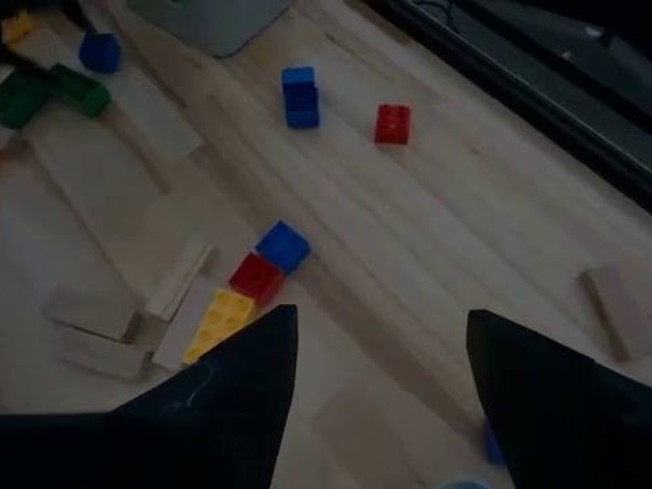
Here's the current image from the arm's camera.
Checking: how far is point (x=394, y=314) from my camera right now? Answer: Along the camera's viewing axis, point (x=394, y=314) is 36.0 centimeters out.
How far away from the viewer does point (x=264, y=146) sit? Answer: Point (x=264, y=146) lies at roughly 44.0 centimeters from the camera.
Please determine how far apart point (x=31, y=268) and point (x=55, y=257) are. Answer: Between point (x=31, y=268) and point (x=55, y=257), the distance is 2.1 centimeters.
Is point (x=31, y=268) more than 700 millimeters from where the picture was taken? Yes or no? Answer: No.
